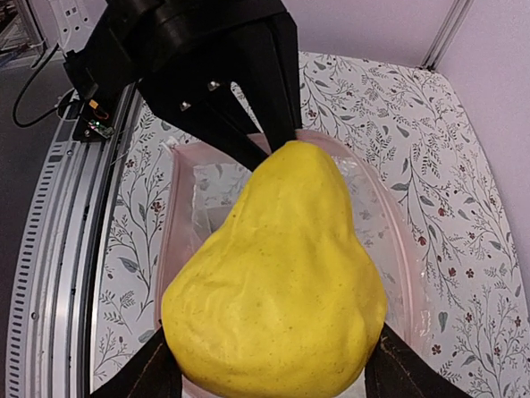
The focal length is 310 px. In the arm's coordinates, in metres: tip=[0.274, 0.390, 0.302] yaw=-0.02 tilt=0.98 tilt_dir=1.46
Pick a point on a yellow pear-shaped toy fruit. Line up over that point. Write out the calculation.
Yellow pear-shaped toy fruit: pixel (277, 282)
Spot straight below the gripper: (273, 337)
Gap right in the picture ≈ -0.002 m
Gap up in the picture ≈ 0.014 m
Picture right, in the arm's axes = (cos(yaw), sin(yaw)) = (cos(-0.02), sin(-0.02)) = (1.000, -0.020)
Picture up, in the arm's axes = (-sin(yaw), cos(yaw)) = (0.020, 1.000)
Move = gap right × picture right + gap up × picture up = -0.002 × (1.000, -0.020) + 0.014 × (0.020, 1.000) = (-0.002, 0.014) m
New position = tip + move = (0.274, 0.390) + (-0.002, 0.014) = (0.272, 0.404) m
Length of the move = √((-0.002)² + 0.014²) = 0.014 m
Lined up already (within 0.02 m)? 0.014 < 0.02, so yes
